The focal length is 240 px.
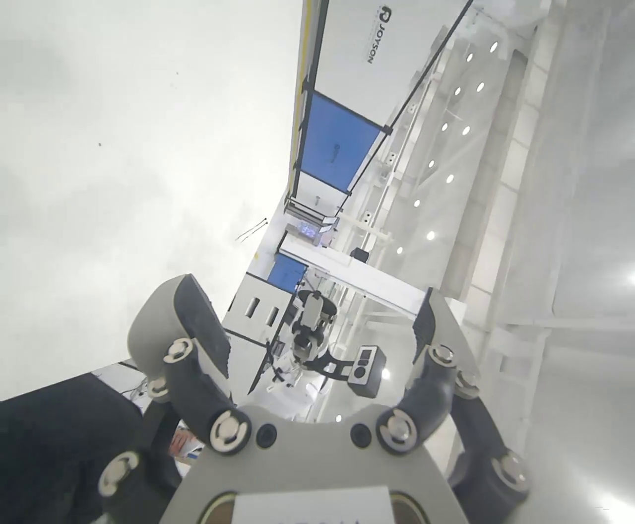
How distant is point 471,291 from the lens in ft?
11.184

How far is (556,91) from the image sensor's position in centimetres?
338.6

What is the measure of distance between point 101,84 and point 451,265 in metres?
4.366

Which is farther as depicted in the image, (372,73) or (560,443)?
(560,443)

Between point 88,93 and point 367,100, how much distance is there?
257.9 cm

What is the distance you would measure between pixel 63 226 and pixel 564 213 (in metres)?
4.451

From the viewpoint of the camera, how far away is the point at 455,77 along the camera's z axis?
461.5cm

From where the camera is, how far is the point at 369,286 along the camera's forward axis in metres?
3.962

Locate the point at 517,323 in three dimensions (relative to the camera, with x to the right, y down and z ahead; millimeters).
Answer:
(2790, 636, 3038)

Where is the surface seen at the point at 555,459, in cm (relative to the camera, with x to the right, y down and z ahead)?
(248.5, 187.0, 215.0)

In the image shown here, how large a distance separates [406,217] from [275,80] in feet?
16.963

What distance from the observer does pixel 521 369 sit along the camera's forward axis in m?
2.871

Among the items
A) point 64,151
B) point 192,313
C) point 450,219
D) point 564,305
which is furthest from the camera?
point 450,219

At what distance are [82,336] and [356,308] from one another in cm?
506.8

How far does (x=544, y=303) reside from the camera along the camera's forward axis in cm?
277.8

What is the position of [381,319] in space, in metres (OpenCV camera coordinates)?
(1.394, 0.874, 4.598)

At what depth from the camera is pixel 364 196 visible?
481.6 centimetres

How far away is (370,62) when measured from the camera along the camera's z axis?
1.846 metres

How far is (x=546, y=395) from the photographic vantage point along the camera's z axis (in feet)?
8.193

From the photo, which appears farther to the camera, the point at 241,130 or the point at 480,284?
the point at 480,284

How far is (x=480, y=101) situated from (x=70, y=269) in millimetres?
6263

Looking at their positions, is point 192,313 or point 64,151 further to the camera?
point 64,151

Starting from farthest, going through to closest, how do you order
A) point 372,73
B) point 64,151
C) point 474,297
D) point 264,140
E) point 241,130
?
point 474,297
point 372,73
point 264,140
point 241,130
point 64,151
